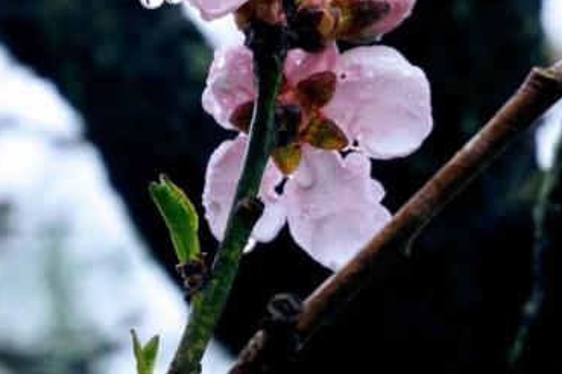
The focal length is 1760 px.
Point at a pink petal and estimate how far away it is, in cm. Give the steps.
Position in the image: (333, 206)
Opposite edges: (331, 152), (336, 268)
Size in pixels = sqrt((336 - 331)^2 + (268 - 152)^2) = 116 px
True size ≈ 1.7 cm
Depth = focal length * true size / size in pixels = 1760 * 1.7 / 116 = 25.8 cm
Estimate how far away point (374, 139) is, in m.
0.258
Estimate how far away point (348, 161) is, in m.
0.259
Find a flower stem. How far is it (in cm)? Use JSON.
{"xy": [239, 215], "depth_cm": 21.4}
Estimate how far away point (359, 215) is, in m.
0.255
